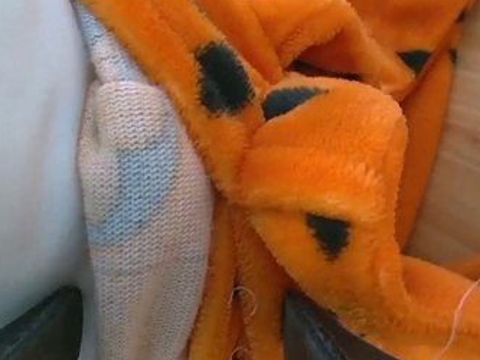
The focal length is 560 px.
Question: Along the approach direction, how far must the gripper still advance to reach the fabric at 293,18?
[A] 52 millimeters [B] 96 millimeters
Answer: [A]

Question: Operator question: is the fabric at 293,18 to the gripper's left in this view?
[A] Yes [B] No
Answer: [B]

